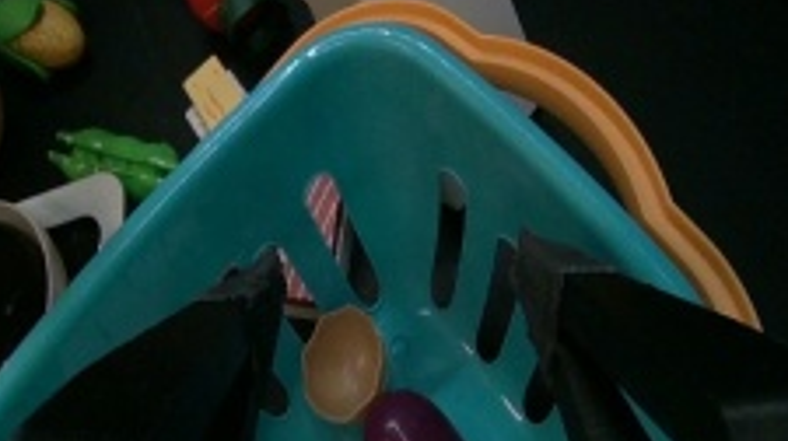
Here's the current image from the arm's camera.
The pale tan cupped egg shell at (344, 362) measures 4.1 cm across.
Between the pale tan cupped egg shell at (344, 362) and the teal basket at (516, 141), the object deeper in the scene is the pale tan cupped egg shell.
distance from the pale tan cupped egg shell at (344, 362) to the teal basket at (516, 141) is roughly 13.0 cm
